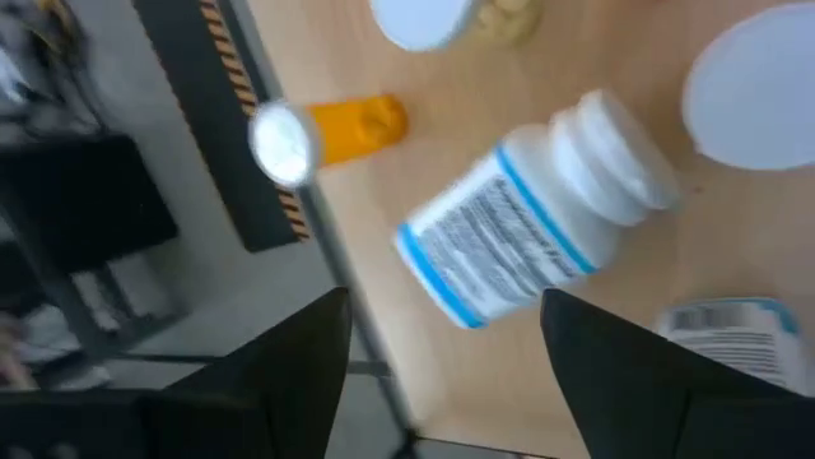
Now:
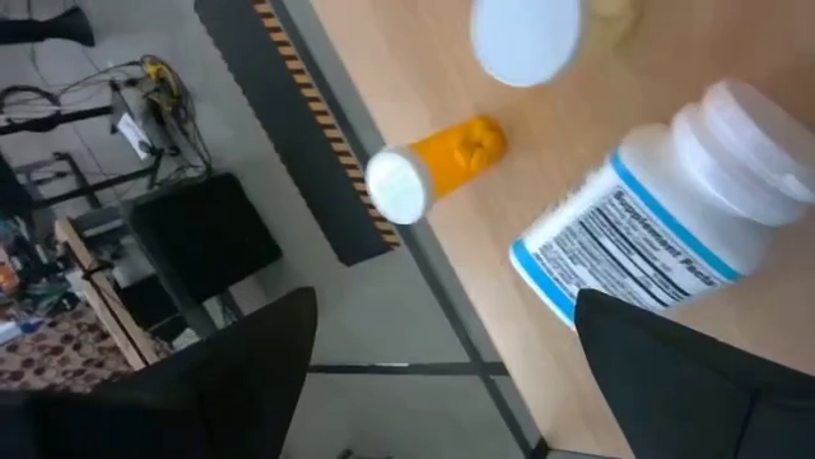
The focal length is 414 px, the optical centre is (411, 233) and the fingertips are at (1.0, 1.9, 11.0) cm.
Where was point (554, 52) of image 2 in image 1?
[443, 21]
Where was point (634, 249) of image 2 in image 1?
[508, 238]
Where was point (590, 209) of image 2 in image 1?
[471, 196]
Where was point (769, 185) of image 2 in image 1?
[624, 188]
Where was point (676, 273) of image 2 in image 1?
[543, 263]
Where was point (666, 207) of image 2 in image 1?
[539, 200]
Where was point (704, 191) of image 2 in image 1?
[572, 189]
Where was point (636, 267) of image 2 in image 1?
[507, 255]
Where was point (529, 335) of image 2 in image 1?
[411, 322]
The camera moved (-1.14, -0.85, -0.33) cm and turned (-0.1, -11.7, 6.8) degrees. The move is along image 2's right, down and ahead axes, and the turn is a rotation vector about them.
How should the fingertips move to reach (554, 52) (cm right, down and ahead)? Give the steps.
In image 1: (443, 21)
Lens distortion: small
Corrected for the turn = (443, 21) rotated by (0.1, 11.7, -6.8) degrees = (504, 6)
Disparity in x = 504 - 554 = -50 px
Pixels from centre = 504 - 411 = 93 px
Depth = (focal length · move right - pixels from centre · move ahead) / disparity = (414 · (-1.14) - 93 · (-0.33)) / (-50) = (-471.96 - (-30.69)) / (-50) = -441.27 / (-50) = 8.8 cm
Right of the camera = (x - centre x) · depth / focal length = (554 - 411) · 8.8 / 414 = 3.0 cm
Down from the camera = (y - centre y) · depth / focal length = (52 - 233) · 8.8 / 414 = -3.8 cm
Offset = (right, down, depth) - fingertips = (3.0, -3.8, 8.8) - (1.0, 1.9, 11.0) = (2.0, -5.7, -2.2) cm
Is that point where the fingertips would close? no
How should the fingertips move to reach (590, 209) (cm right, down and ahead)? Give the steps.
In image 1: (471, 196)
Lens distortion: small
Corrected for the turn = (471, 196) rotated by (0.1, 11.7, -6.8) degrees = (556, 181)
Disparity in x = 556 - 590 = -34 px
Pixels from centre = 556 - 411 = 145 px
Depth = (focal length · move right - pixels from centre · move ahead) / disparity = (414 · (-1.14) - 145 · (-0.33)) / (-34) = (-471.96 - (-47.85)) / (-34) = -424.11 / (-34) = 12.5 cm
Right of the camera = (x - centre x) · depth / focal length = (590 - 411) · 12.5 / 414 = 5.4 cm
Down from the camera = (y - centre y) · depth / focal length = (209 - 233) · 12.5 / 414 = -0.7 cm
Offset = (right, down, depth) - fingertips = (5.4, -0.7, 12.5) - (1.0, 1.9, 11.0) = (4.4, -2.6, 1.5) cm
Is that point where the fingertips would close? no
